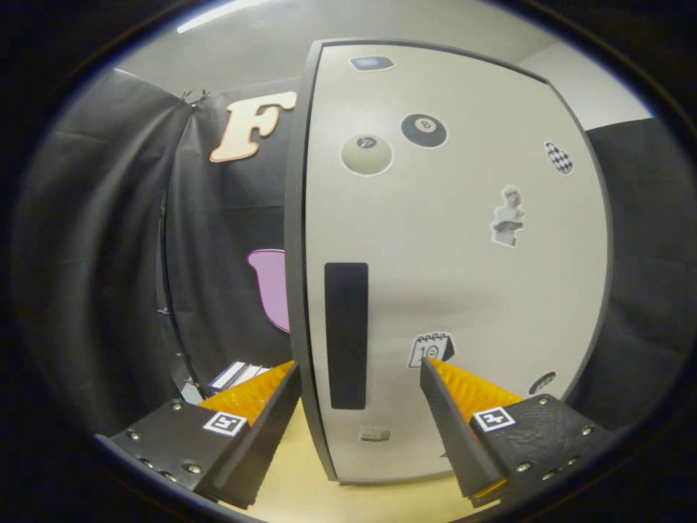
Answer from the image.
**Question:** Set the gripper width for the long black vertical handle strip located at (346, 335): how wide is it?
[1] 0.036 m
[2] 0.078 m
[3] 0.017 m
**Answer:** 1

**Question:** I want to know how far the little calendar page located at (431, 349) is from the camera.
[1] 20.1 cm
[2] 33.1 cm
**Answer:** 1

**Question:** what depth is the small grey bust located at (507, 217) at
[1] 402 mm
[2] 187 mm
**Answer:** 2

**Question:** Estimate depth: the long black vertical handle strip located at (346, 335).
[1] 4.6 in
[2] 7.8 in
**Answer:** 2

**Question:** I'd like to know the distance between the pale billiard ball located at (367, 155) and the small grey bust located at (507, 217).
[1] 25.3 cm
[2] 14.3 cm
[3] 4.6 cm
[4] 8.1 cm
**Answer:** 2

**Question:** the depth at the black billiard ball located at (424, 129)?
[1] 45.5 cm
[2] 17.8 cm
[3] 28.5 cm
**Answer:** 2

